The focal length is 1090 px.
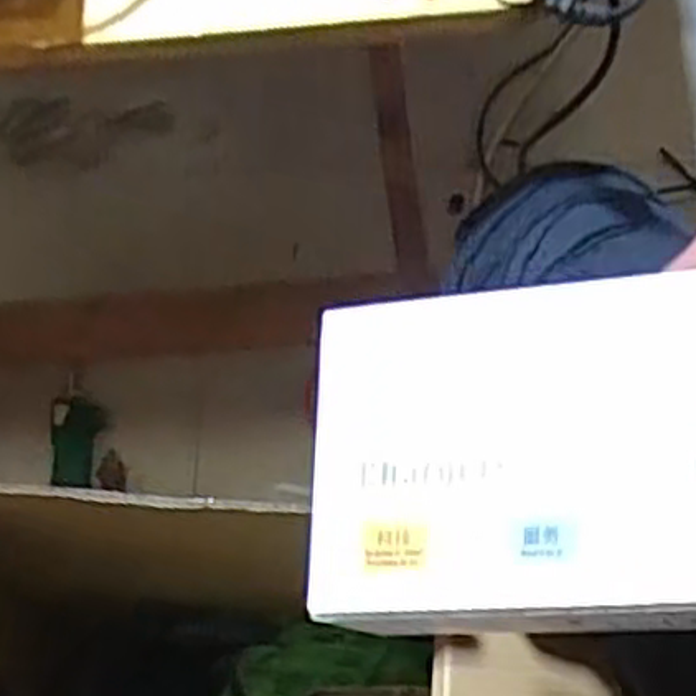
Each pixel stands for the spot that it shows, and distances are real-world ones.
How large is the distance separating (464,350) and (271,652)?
462 millimetres

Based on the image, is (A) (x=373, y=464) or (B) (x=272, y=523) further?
(B) (x=272, y=523)

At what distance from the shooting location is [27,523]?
607 mm

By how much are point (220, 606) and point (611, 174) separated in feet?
1.387

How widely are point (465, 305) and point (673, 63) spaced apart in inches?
30.17

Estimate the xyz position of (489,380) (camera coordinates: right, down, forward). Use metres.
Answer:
(0.051, 0.012, 0.391)

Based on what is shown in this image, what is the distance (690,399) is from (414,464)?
0.103 metres

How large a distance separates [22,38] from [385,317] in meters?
0.193

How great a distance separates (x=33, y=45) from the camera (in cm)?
48.3

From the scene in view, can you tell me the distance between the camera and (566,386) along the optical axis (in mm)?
378

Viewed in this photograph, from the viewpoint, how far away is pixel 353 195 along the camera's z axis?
3.462ft

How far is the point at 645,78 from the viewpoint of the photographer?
1.068m

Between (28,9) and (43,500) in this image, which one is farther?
(43,500)

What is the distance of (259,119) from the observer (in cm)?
97.4

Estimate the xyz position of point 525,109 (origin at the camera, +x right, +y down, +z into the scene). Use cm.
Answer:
(17.0, -22.2, 104.4)

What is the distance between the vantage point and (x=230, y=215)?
1054 mm

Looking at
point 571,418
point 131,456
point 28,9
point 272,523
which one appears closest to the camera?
point 571,418

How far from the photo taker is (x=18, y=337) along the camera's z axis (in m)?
0.948

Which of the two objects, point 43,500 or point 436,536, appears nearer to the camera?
point 436,536

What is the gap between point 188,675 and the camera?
0.791 metres

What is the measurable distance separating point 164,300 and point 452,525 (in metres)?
0.594

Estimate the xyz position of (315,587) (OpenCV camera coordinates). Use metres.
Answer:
(-0.011, 0.086, 0.389)

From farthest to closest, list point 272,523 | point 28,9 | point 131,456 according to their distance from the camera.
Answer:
point 131,456
point 272,523
point 28,9
